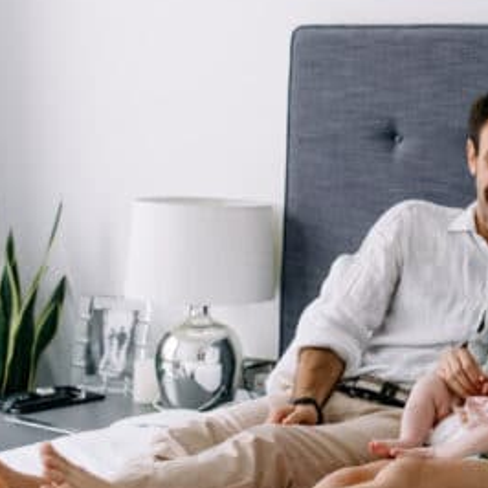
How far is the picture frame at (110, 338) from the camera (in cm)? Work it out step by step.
Edge pixels: (108, 295), (108, 393)
Actual size ≈ 26.3 cm
Size in the image = 393 - 295 = 98 px
Focal length ≈ 1260 px
Depth = focal length * actual size / size in the image = 1260 * 26.3 / 98 = 338.1 cm
